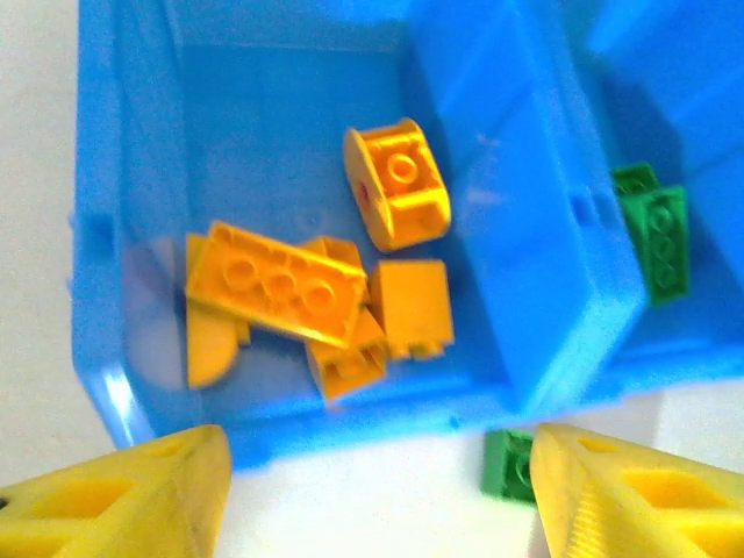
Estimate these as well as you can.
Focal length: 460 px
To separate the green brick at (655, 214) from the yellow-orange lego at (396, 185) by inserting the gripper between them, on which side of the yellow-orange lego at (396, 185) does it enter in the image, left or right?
right
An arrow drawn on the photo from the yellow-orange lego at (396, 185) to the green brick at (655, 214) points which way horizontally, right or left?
right
